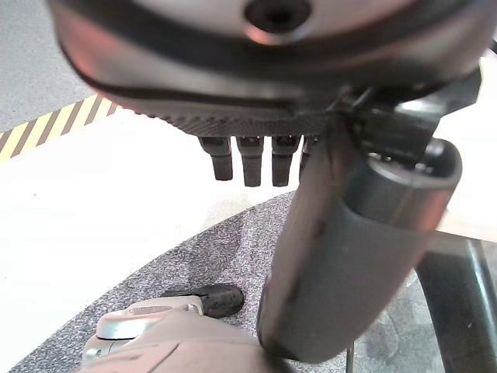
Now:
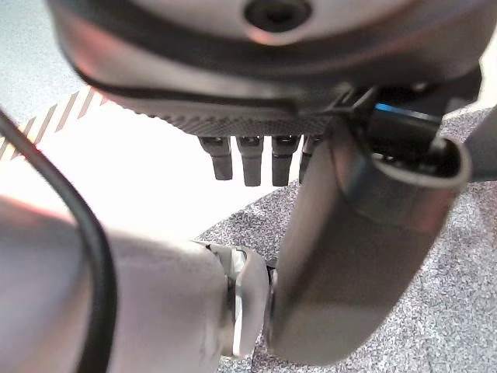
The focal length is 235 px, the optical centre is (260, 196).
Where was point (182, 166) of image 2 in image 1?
[124, 208]
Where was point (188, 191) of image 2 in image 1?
[129, 231]
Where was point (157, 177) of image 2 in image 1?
[98, 218]
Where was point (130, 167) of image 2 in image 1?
[71, 208]
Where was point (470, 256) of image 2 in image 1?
hidden
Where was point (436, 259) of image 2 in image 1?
hidden
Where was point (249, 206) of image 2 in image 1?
[184, 243]
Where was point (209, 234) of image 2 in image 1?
[148, 268]
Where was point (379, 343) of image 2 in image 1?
hidden
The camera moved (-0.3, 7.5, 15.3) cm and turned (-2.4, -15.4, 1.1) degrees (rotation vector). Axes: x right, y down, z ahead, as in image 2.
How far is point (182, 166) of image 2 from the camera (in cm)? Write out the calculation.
In image 1: (124, 208)
Lens distortion: small
Without the rotation = (124, 208) rotated by (2.4, 15.4, -1.1) degrees = (199, 199)
Shift in y = 199 - 166 = 33 px
Pixels from centre = 199 - 196 = 3 px
Depth = (focal length * move down - pixels from centre * move ahead) / shift = (235 * 7.5 - 3 * 15.3) / 33 = (1762.5 - 45.9) / 33 = 1716.6 / 33 = 52.0 cm
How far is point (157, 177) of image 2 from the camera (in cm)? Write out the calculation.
In image 1: (98, 218)
Lens distortion: small
Without the rotation = (98, 218) rotated by (2.4, 15.4, -1.1) degrees = (179, 208)
Shift in y = 208 - 177 = 31 px
Pixels from centre = 208 - 196 = 12 px
Depth = (focal length * move down - pixels from centre * move ahead) / shift = (235 * 7.5 - 12 * 15.3) / 31 = (1762.5 - 183.6) / 31 = 1578.9 / 31 = 50.9 cm
